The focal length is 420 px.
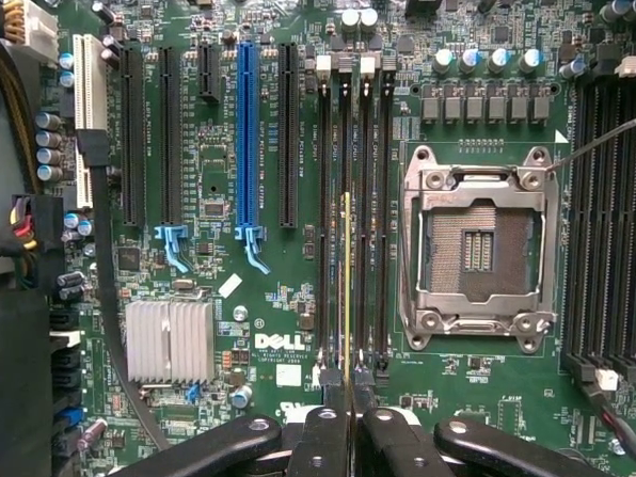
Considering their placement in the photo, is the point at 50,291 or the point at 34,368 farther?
the point at 50,291

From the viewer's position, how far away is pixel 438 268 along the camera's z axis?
211mm

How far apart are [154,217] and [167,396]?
9.9 centimetres

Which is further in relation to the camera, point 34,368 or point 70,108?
point 70,108

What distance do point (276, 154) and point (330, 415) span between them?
144mm

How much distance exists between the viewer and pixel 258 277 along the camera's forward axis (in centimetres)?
22.1

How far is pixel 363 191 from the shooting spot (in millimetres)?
214

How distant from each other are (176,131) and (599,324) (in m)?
0.234

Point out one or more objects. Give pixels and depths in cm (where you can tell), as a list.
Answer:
- silver heat sink (170, 340): 21.7 cm
- green motherboard (238, 149): 21.1 cm
- silver processor socket (480, 247): 21.1 cm
- ram (347, 283)

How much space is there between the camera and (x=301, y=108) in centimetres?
21.5

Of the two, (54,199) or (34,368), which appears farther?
(54,199)

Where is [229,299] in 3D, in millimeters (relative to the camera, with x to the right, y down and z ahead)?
(-47, 32, 222)

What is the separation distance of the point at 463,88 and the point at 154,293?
192 mm

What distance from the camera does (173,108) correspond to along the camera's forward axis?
0.702 ft

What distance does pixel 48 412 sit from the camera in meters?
0.202

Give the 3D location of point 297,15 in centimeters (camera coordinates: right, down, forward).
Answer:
(-1.1, -11.2, 21.3)

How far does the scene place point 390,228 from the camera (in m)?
0.213

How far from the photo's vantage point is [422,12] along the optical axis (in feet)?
0.686
